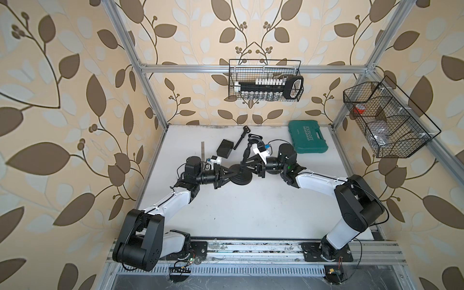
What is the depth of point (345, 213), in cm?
48.9
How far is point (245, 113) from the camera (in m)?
1.193
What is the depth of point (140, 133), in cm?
98.7
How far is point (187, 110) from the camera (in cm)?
117.6
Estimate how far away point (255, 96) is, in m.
0.898
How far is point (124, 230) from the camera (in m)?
0.432
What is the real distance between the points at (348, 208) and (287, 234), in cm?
41.1
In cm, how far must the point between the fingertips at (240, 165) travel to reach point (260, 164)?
8.7
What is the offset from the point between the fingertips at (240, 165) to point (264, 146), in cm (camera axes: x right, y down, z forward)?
9.1, -8.2, -6.8
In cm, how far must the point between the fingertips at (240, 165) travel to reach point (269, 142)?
16.4
